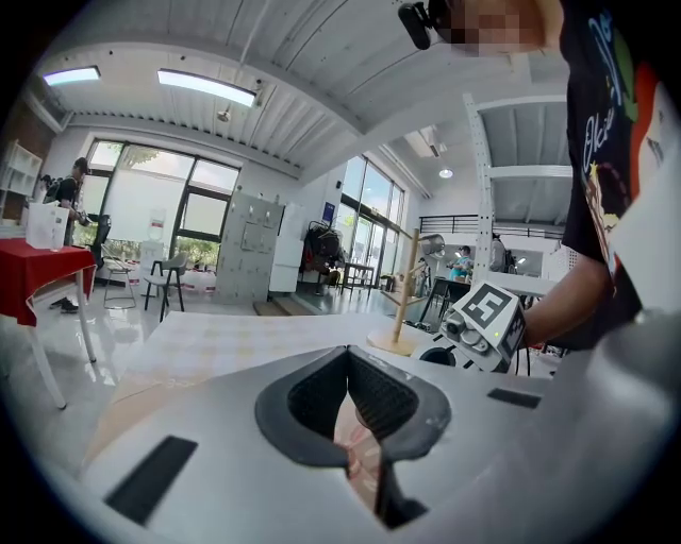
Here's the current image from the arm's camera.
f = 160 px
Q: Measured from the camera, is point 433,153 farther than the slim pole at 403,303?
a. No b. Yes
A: b.
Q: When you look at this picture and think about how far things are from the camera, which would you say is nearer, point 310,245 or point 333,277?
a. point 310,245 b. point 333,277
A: a.
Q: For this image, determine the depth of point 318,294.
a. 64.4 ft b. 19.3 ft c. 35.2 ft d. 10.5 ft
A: d.
